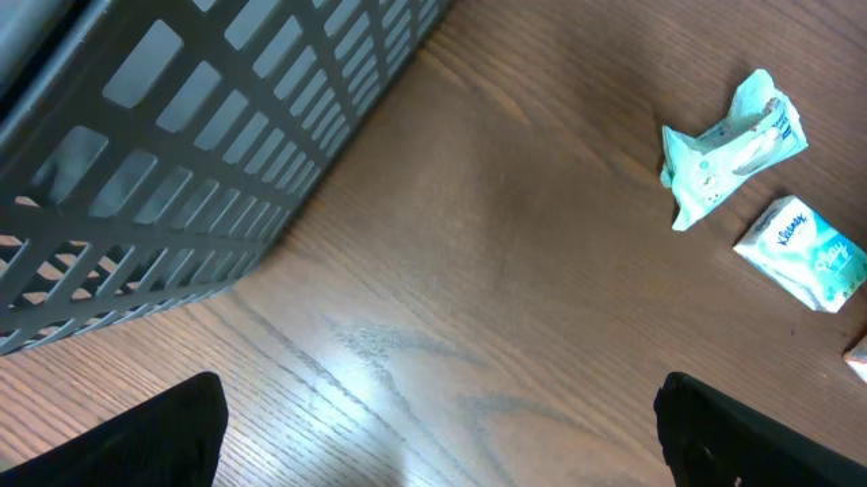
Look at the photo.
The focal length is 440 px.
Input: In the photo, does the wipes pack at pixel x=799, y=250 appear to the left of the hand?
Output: No.
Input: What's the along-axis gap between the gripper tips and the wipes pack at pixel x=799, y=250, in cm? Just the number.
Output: 20.4
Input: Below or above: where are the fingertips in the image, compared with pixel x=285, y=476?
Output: Above.
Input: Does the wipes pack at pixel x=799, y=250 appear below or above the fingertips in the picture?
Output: Above.
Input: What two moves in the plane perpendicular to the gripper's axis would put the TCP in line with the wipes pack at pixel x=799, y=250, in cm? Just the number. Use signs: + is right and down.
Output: 25.7, 6.7
